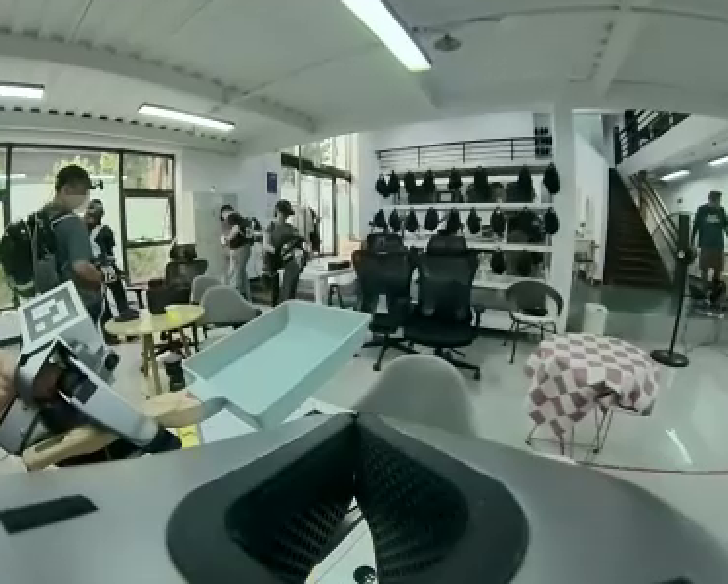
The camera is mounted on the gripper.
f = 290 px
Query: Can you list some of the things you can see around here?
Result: There are several people, office chairs, a yellow table, a pale blue-green tray, shelves of dark hanging items, a checkered cloth and a staircase.
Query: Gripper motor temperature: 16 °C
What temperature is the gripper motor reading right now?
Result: 16 °C
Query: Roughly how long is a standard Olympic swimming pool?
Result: An Olympic swimming pool is 50 metres long.
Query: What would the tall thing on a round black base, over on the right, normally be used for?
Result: Blowing air to cool people
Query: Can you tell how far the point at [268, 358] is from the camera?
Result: 0.40m
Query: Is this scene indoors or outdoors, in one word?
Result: Indoors
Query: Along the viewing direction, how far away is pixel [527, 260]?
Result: 2.75m
